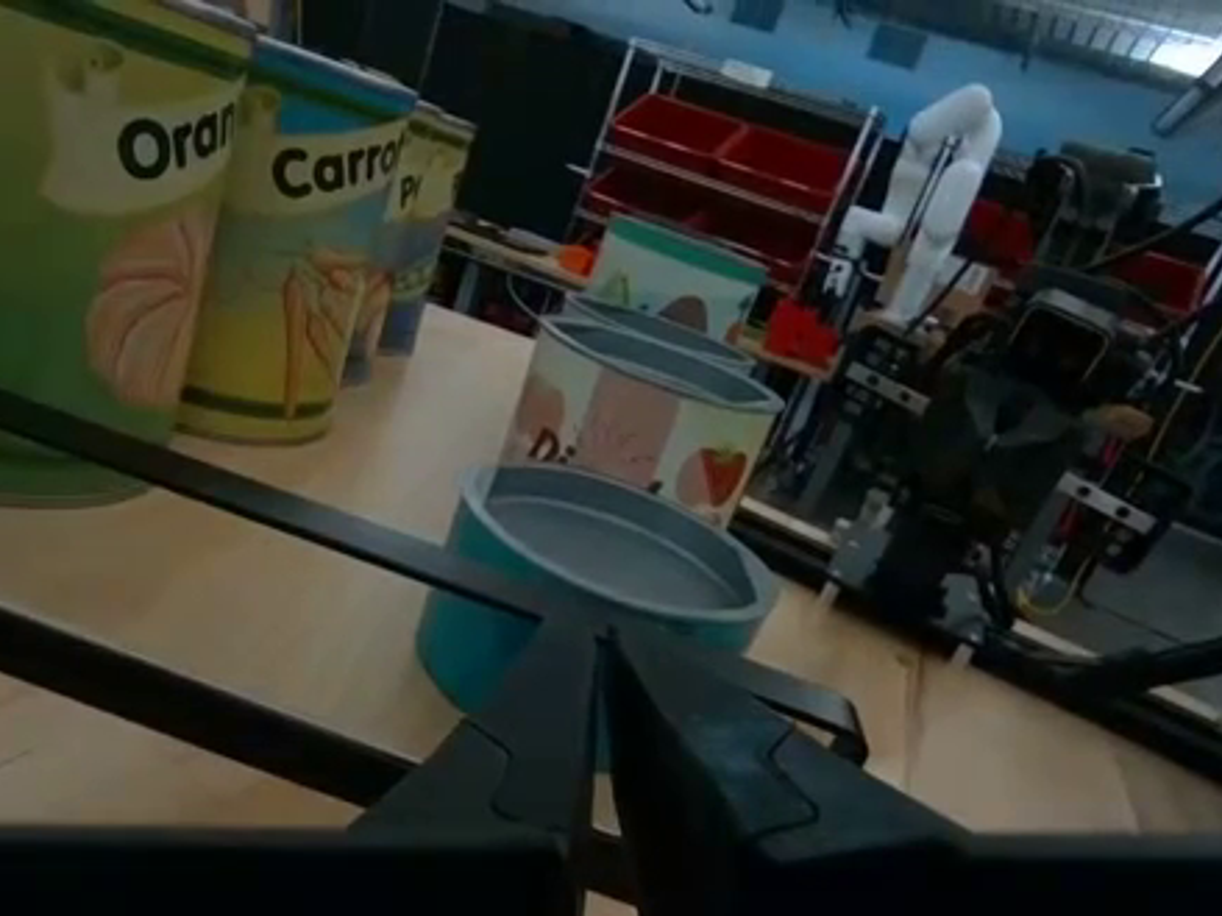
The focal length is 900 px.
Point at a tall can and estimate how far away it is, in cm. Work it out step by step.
Location: (299, 277)
Opposite edges: (267, 441), (341, 64)
Size in pixels = √((341 - 267)² + (441 - 64)²) = 384 px
True size ≈ 9.8 cm
Distance = focal length · true size / size in pixels = 900 · 9.8 / 384 = 23.0 cm
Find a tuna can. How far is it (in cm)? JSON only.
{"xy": [555, 524], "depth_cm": 18.6}
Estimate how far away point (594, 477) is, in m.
0.204
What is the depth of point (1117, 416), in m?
0.474
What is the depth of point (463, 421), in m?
0.330
